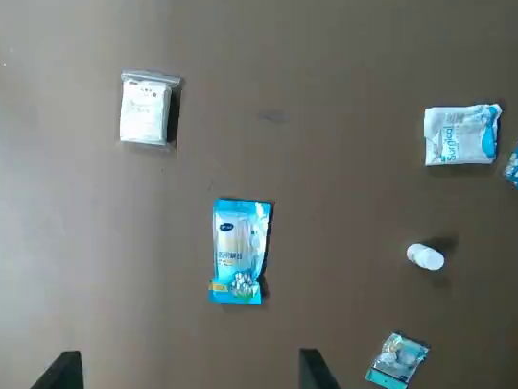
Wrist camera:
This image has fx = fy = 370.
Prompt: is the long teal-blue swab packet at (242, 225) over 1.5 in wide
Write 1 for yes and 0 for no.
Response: 1

